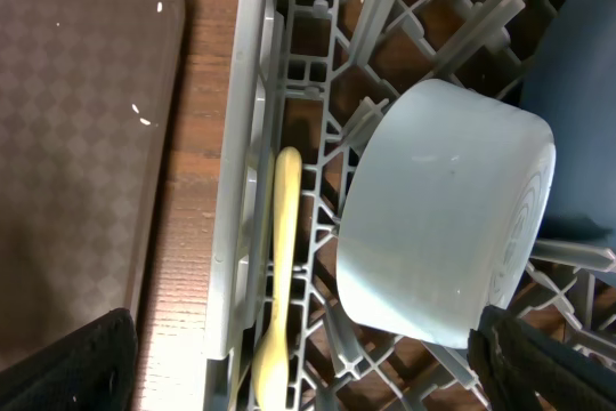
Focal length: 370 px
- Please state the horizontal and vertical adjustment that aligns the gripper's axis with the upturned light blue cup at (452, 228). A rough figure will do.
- 5 cm to the right / 1 cm up
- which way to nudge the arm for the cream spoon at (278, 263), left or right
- left
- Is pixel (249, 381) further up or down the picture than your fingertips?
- down
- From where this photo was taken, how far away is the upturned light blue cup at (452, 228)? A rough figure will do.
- about 12 cm
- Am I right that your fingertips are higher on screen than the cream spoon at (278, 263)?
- no
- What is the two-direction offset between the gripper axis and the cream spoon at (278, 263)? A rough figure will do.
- 1 cm to the left / 5 cm down
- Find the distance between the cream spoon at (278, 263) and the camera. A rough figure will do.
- about 21 cm
